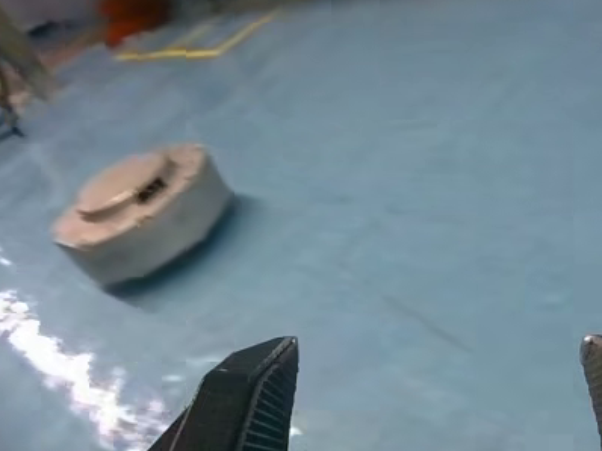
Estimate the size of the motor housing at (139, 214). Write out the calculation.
Real span ~ 9.2 cm
Edge pixels: (70, 258), (216, 166)
Span in pixels = sqrt((216 - 70)**2 + (258 - 166)**2) = 173 px
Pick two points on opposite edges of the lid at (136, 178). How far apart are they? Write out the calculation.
Real span ~ 5.7 cm
Edge pixels: (76, 208), (170, 162)
Span in pixels = sqrt((170 - 76)**2 + (208 - 162)**2) = 105 px
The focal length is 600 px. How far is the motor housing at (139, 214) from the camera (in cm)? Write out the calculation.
Depth = focal length * real span / span in pixels = 600 * 9.2 / 173 = 31.9 cm
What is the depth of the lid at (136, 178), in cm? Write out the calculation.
Depth = focal length * real span / span in pixels = 600 * 5.7 / 105 = 32.6 cm
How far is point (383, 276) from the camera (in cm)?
24.0
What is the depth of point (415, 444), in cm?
17.9
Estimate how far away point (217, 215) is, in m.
0.330
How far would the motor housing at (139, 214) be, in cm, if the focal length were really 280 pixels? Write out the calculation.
Depth = focal length * real span / span in pixels = 280 * 9.2 / 173 = 14.9 cm
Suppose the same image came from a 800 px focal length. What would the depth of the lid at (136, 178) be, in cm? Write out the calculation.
Depth = focal length * real span / span in pixels = 800 * 5.7 / 105 = 43.4 cm
